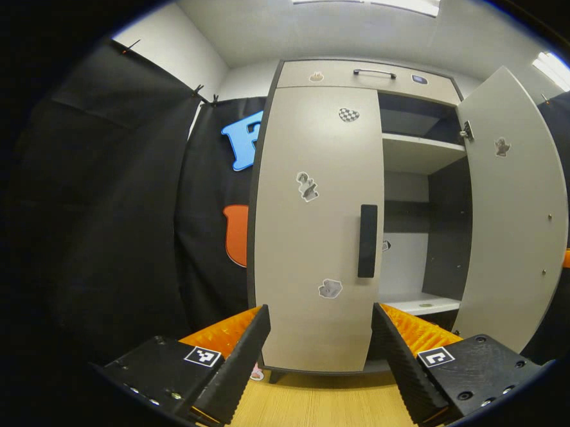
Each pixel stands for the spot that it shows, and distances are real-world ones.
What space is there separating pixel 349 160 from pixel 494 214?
32.2 centimetres

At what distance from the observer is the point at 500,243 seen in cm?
21.5

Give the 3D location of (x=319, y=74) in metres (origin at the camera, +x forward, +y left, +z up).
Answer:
(0.409, -0.062, 0.407)

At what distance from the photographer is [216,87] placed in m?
1.56

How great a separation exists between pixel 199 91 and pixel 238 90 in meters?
0.77

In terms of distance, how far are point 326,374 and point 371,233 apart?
0.40m

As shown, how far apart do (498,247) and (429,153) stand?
1.016ft

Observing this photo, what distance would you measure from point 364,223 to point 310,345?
0.32 m

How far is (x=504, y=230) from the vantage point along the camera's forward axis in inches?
8.08

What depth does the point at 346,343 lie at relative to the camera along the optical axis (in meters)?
0.34

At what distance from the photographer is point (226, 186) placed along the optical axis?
92.1 cm

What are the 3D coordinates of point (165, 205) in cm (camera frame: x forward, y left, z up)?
(78.9, 52.6, 4.4)

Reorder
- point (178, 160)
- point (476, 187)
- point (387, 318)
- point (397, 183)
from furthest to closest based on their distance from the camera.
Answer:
point (178, 160) → point (397, 183) → point (476, 187) → point (387, 318)

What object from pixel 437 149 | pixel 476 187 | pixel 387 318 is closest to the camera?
pixel 387 318

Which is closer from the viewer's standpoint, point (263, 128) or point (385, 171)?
point (263, 128)

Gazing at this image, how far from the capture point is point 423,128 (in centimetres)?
51.6

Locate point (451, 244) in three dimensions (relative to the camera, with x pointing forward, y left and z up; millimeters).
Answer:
(423, -452, -96)

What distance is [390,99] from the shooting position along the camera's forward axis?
1.317ft

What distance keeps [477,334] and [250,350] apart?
478 mm

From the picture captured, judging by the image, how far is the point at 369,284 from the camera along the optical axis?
13.10 inches

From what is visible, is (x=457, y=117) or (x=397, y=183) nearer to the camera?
(x=457, y=117)

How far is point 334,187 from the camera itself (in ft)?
1.20

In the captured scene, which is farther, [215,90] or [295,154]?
[215,90]
